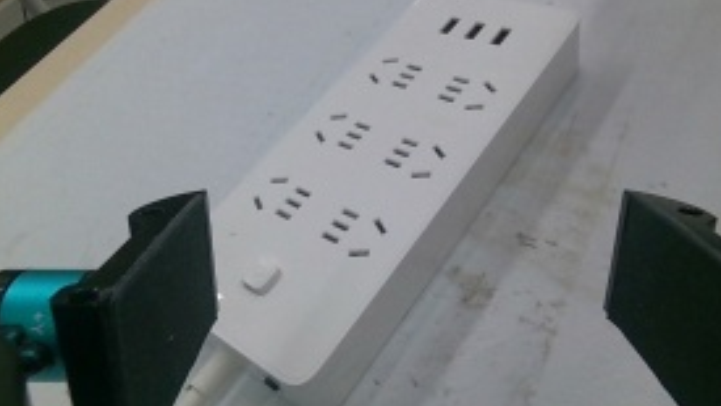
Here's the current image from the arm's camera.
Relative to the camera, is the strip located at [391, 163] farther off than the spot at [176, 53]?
Nope
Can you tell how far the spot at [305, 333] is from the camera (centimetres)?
Around 19.0 centimetres
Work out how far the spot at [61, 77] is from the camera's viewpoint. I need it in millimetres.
Around 436 millimetres
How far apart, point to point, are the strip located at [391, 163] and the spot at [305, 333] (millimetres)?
Around 82 millimetres
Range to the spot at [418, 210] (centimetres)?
Around 21.5 centimetres
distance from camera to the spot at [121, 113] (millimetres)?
Around 364 millimetres
